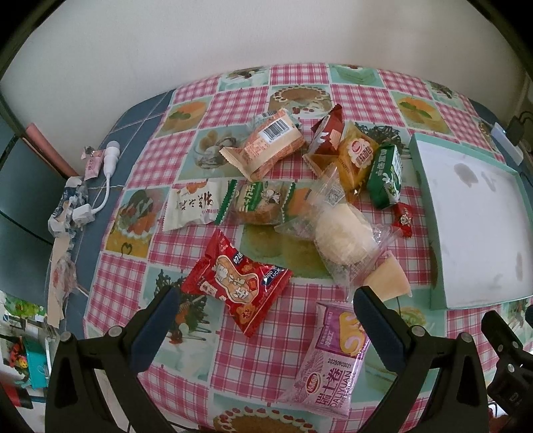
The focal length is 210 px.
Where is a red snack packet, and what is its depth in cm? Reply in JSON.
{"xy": [249, 286], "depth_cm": 18.2}
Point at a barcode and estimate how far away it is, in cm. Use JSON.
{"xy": [278, 128], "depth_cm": 22.9}
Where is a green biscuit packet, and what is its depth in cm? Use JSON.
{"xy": [383, 184], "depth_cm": 17.4}
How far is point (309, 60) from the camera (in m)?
0.361
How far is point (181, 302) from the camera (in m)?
0.209
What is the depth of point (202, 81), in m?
0.393
